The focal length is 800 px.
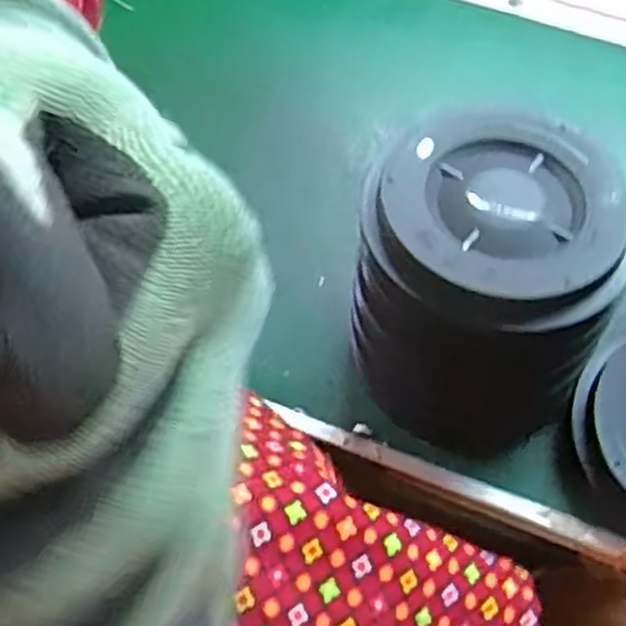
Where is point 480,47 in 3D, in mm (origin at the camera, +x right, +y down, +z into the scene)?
(116, -182, 543)

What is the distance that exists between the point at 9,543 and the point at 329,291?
1.150 ft

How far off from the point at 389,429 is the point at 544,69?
0.916 feet

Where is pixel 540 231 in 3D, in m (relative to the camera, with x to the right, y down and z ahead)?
(0.098, -0.035, 0.340)

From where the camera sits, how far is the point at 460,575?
0.33 m

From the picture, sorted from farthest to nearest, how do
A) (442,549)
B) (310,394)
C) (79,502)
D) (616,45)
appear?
(616,45)
(310,394)
(442,549)
(79,502)

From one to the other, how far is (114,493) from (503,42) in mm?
495

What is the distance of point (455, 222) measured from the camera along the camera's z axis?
1.127 feet

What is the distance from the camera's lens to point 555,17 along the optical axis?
55.4 cm

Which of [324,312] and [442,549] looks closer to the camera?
[442,549]

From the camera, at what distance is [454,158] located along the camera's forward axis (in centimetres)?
36.0

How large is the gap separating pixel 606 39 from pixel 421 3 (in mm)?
131

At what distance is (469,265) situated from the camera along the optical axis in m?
0.33

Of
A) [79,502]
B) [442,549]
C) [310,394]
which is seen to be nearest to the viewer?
[79,502]

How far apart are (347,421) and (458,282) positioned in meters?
0.14

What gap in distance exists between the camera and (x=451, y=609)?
0.32m

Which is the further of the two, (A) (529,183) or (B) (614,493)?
(B) (614,493)

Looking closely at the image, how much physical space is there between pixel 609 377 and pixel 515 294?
0.407ft

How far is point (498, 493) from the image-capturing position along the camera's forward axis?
0.41 metres

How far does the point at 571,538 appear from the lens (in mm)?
396

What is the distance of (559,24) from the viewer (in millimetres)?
553

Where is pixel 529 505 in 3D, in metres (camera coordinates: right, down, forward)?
(0.110, 0.098, 0.401)

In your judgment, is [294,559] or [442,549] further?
[442,549]
